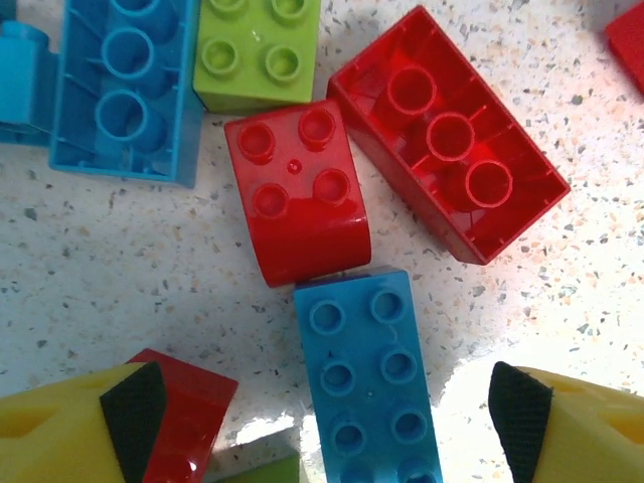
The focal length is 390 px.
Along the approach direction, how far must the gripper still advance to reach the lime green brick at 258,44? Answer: 1.9 inches
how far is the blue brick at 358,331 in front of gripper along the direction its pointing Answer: 0.6 inches
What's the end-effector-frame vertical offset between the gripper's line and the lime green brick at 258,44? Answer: 2.8 inches up
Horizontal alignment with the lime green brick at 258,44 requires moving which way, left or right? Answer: left
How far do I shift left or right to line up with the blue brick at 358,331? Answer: 0.3 inches to the right
